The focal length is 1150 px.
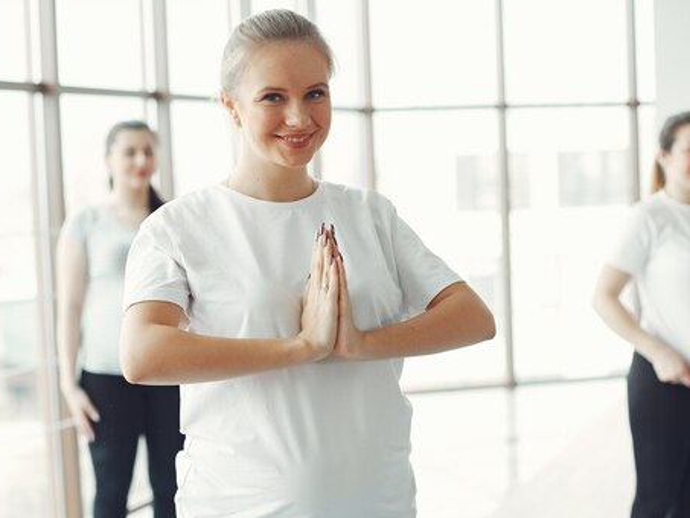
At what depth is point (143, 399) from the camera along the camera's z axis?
3.42m

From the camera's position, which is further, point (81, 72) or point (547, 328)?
point (547, 328)

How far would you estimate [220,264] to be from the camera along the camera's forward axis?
1.58 metres

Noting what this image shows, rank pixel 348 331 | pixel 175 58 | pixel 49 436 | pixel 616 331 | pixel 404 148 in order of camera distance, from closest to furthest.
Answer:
pixel 348 331
pixel 616 331
pixel 49 436
pixel 175 58
pixel 404 148

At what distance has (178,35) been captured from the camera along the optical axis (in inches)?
222

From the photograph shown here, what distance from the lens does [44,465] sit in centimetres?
469

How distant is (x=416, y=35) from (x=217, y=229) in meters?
6.13

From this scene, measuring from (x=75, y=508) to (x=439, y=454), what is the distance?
6.68 feet

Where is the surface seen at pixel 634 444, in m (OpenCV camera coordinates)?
(0.79, 0.50, 3.12)

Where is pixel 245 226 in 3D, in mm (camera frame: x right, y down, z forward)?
(-138, -46, 1599)

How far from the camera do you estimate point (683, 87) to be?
561 centimetres

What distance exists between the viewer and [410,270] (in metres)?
1.72

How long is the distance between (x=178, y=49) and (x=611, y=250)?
3.07 metres

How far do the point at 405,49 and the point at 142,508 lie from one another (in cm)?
369

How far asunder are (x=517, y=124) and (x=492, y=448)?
2490 mm

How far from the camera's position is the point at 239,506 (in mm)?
1554

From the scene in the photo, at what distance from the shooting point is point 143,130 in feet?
11.8

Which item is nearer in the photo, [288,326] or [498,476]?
[288,326]

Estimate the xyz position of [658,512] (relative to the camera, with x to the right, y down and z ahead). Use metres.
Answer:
(0.85, 0.69, 3.11)

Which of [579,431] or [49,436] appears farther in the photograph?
[579,431]

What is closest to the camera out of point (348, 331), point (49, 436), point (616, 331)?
point (348, 331)

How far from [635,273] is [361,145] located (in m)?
4.40

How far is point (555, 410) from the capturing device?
696 cm
